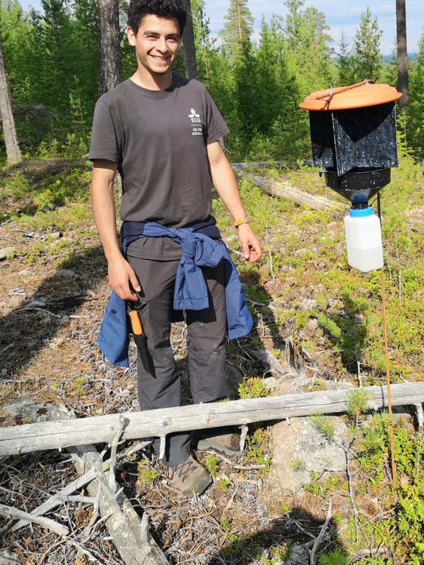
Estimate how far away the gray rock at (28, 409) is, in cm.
335.9
